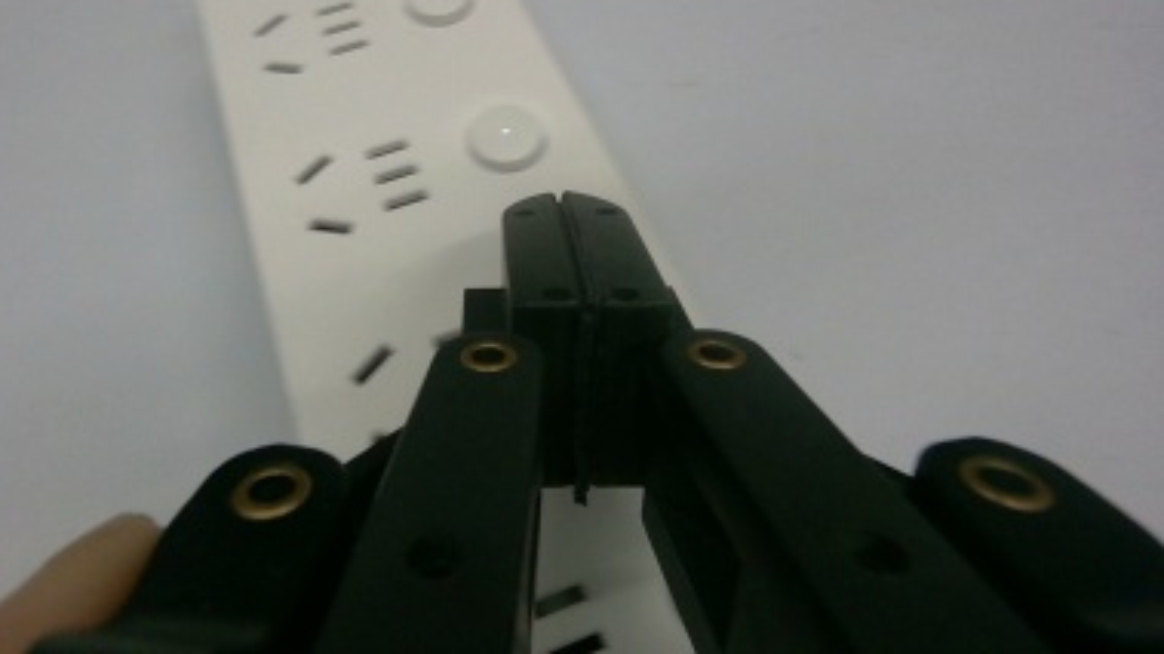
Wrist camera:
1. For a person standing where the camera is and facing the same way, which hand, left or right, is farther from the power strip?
Right.
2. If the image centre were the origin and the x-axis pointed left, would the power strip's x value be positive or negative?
Positive.
